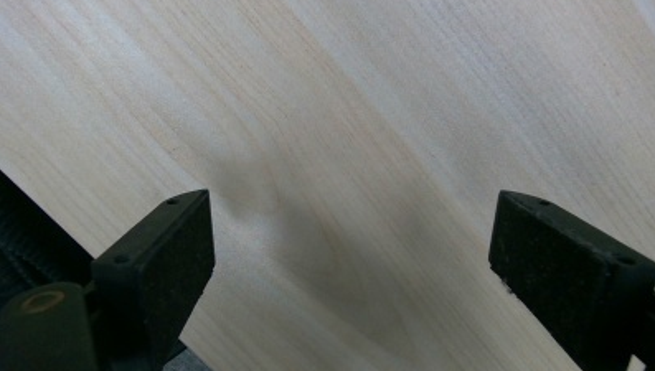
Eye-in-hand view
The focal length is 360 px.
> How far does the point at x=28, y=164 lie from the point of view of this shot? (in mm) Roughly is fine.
119
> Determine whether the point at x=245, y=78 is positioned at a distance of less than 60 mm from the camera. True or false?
False.
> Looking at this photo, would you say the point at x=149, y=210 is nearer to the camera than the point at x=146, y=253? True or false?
False.
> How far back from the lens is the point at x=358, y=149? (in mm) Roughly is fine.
120
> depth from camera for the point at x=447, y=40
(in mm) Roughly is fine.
114
